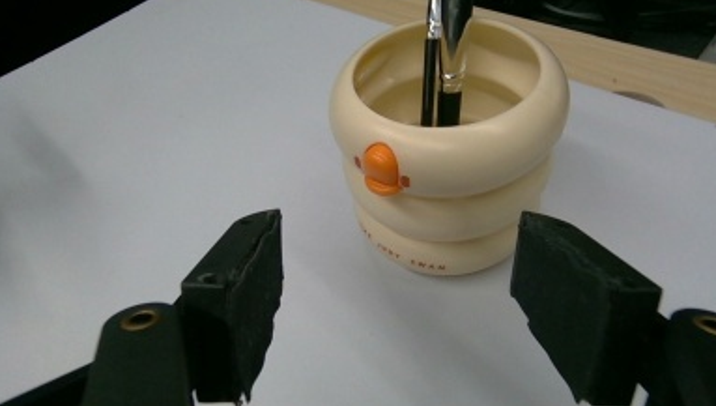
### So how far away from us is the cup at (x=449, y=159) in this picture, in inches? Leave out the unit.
5.9

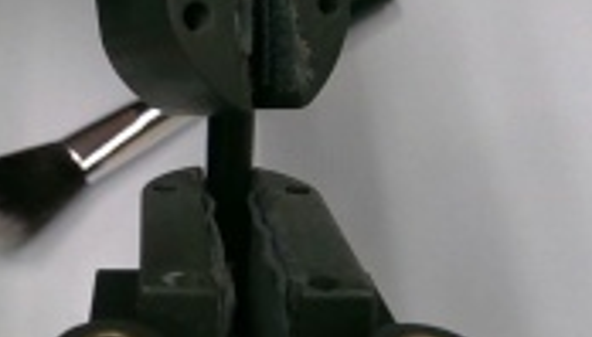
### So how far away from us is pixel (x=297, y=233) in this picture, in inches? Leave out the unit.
3.5

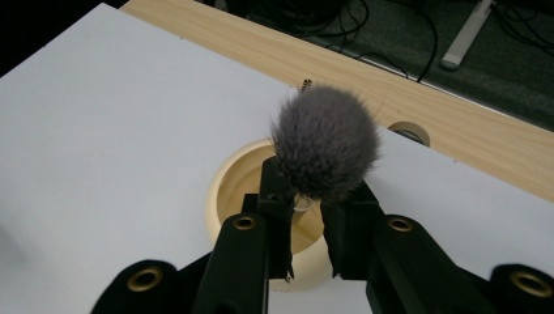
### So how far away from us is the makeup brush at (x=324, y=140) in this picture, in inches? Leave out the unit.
2.7

